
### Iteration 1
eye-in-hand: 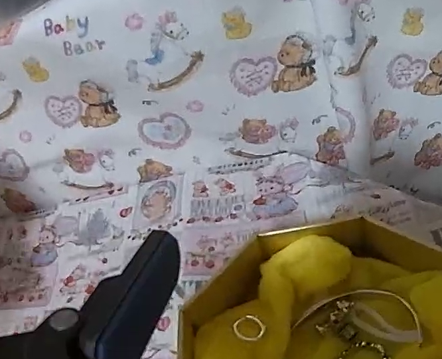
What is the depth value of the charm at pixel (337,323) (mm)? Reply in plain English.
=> Close to 165 millimetres.
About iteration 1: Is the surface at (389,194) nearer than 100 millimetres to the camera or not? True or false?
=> False.

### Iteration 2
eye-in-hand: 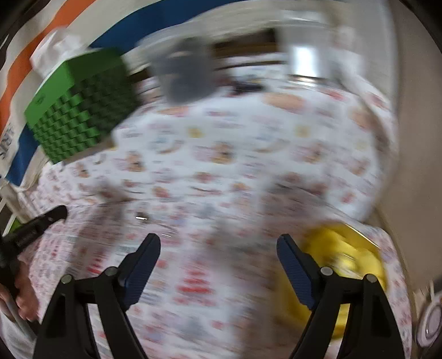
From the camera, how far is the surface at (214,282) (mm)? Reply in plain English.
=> About 166 millimetres.
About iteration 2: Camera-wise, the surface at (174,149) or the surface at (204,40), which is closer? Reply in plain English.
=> Looks like the surface at (204,40).
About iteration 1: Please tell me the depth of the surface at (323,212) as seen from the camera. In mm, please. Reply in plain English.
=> That's 229 millimetres.

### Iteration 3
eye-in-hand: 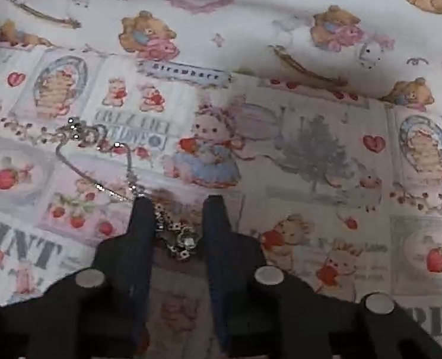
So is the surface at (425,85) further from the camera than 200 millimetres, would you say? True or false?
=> False.
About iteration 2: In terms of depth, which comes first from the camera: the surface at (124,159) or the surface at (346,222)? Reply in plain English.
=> Going with the surface at (346,222).
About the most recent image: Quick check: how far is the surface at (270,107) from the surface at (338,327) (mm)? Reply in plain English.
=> 104 millimetres
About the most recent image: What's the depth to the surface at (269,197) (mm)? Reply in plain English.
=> Maybe 136 millimetres.
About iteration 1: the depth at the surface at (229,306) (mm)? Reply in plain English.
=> 177 millimetres from the camera.
